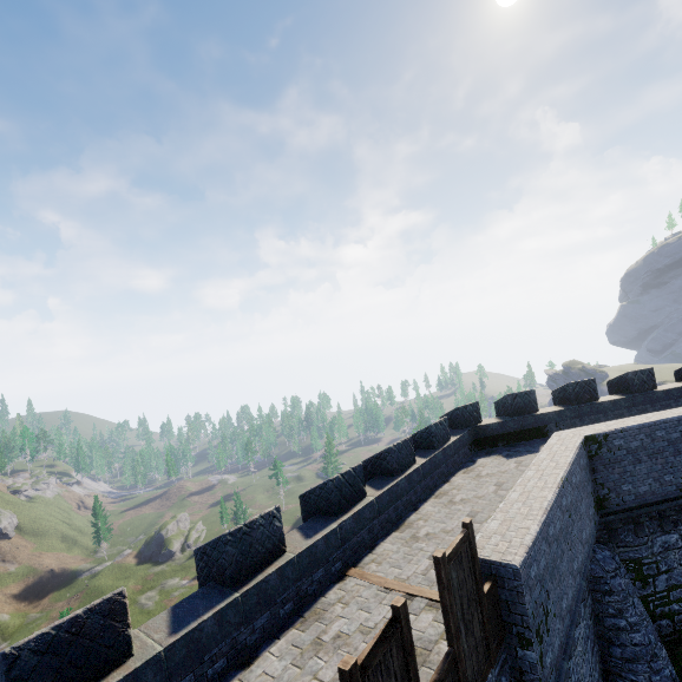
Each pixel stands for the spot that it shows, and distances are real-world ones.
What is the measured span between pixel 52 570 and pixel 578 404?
92517 millimetres

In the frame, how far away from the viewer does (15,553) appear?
72217 millimetres

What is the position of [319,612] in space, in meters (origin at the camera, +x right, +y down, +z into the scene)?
(-0.42, 5.34, 7.28)

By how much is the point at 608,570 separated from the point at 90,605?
1398cm

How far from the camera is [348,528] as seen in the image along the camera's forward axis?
29.2ft

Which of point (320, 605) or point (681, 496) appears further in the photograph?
point (681, 496)

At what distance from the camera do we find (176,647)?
5609 mm

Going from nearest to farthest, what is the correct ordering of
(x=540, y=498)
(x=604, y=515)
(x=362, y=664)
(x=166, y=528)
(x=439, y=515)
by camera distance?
1. (x=362, y=664)
2. (x=540, y=498)
3. (x=439, y=515)
4. (x=604, y=515)
5. (x=166, y=528)

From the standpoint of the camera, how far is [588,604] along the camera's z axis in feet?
36.7

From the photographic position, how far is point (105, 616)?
5.25 m

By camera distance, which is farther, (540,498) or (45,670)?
(540,498)

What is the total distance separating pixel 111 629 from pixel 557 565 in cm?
809

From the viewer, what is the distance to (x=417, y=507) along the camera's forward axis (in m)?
11.3

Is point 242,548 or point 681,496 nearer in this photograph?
point 242,548

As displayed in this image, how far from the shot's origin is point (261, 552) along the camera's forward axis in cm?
728

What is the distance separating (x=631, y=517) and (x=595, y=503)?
2240 millimetres

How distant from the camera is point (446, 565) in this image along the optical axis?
500 cm

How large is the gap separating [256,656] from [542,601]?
5113 mm

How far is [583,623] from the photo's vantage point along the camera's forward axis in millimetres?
10422

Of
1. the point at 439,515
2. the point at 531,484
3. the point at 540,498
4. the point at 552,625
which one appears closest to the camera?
the point at 552,625

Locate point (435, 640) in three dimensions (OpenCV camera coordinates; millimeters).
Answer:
(1569, 4938, 6081)

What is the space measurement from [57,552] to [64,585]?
11.3 m

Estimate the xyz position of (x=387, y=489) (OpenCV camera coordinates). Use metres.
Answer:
(1.31, 4.16, 10.40)
